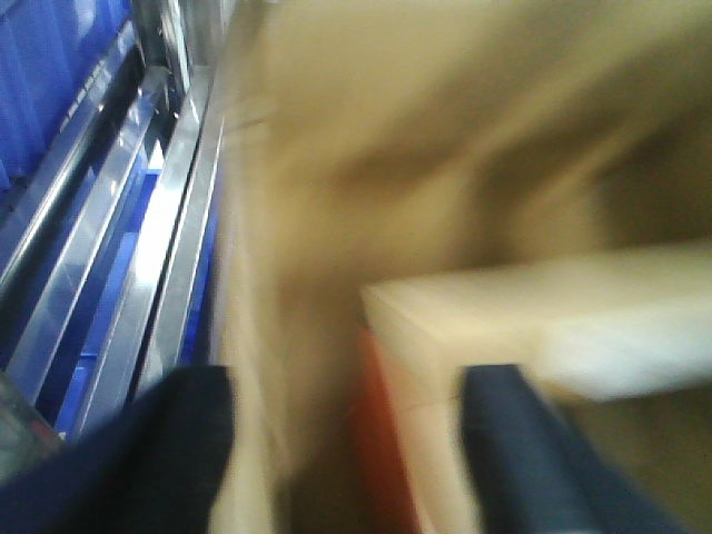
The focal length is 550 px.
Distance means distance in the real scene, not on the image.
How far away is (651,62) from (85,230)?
493mm

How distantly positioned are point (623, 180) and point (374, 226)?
210 millimetres

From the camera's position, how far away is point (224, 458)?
0.103m

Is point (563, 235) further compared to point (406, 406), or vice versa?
point (563, 235)

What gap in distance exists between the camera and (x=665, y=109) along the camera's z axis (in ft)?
1.300

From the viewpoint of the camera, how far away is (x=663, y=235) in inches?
16.84

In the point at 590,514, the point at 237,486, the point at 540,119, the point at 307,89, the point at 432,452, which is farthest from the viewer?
the point at 540,119

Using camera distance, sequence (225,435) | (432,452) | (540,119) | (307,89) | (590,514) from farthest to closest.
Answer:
(540,119), (307,89), (432,452), (225,435), (590,514)

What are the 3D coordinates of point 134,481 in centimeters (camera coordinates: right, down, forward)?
(-2.9, 3.3, 7.7)

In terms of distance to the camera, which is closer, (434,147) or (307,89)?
(307,89)

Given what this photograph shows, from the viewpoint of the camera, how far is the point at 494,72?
0.347 metres

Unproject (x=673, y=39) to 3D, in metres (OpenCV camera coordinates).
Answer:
(0.200, -0.122, 0.333)

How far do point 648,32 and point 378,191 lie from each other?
197 mm

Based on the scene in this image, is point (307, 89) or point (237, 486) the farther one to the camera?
point (307, 89)

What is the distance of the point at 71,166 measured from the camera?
588 mm

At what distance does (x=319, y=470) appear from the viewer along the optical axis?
33.3 cm

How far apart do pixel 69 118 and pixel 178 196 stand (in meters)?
0.192

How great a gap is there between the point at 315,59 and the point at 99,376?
285mm

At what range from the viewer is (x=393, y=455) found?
0.250 metres

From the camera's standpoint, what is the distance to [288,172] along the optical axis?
1.310 ft

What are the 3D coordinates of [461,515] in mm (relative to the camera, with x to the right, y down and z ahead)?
(44, 101, 203)

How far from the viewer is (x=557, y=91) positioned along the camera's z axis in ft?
1.217

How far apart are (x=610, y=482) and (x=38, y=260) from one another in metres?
0.520
